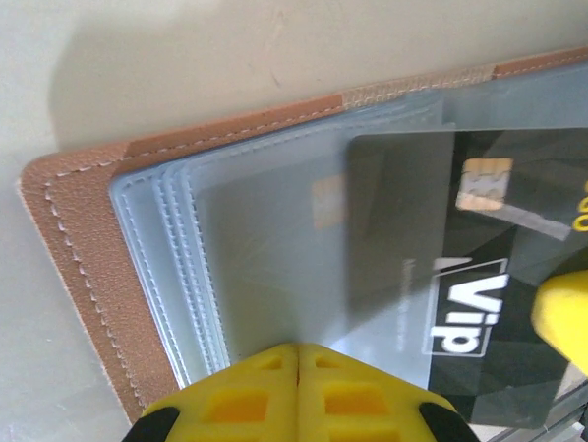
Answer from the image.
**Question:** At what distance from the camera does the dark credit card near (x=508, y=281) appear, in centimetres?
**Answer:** 8.9 cm.

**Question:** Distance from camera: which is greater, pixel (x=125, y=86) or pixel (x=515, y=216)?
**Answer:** Pixel (x=515, y=216).

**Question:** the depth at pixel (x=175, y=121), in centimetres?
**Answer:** 6.8 cm.

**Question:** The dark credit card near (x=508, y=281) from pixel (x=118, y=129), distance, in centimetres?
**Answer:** 8.8 cm.

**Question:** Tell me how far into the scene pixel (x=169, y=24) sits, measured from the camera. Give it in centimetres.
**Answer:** 6.2 cm.

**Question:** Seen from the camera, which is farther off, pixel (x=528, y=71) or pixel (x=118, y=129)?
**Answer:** Pixel (x=528, y=71).

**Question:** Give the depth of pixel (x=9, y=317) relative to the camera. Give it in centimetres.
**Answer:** 6.8 cm.

